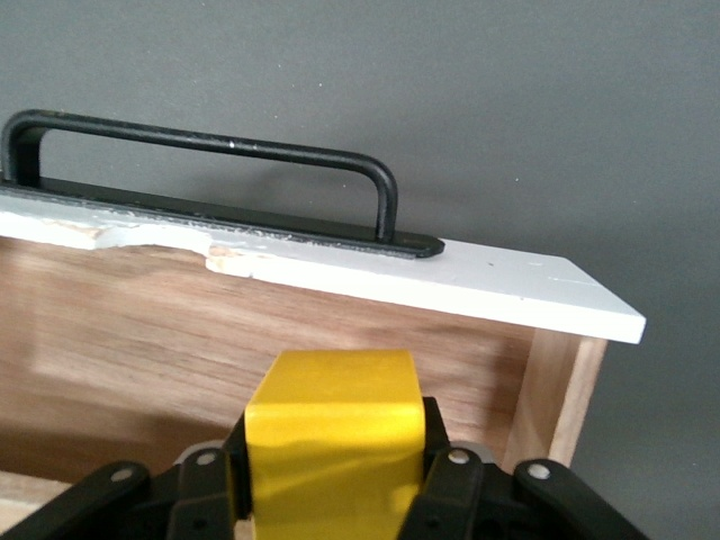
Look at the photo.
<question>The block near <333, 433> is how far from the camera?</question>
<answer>The camera sees the block near <333, 433> at a depth of 118 millimetres.</answer>
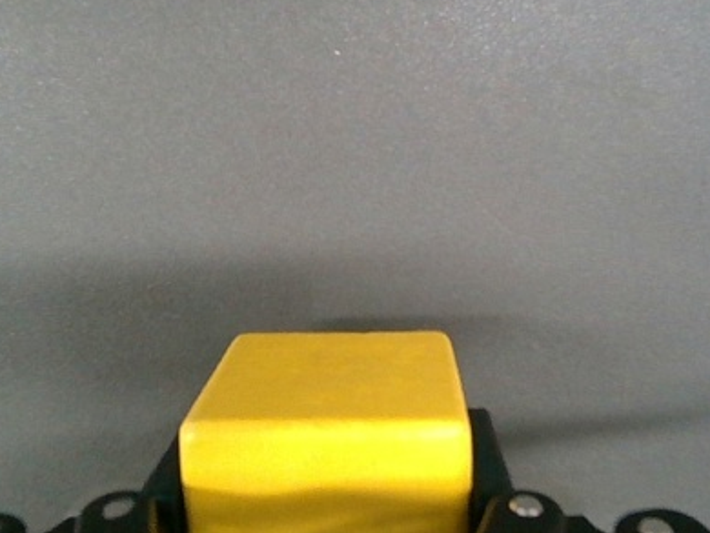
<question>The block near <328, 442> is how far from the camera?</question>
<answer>The camera sees the block near <328, 442> at a depth of 121 millimetres.</answer>
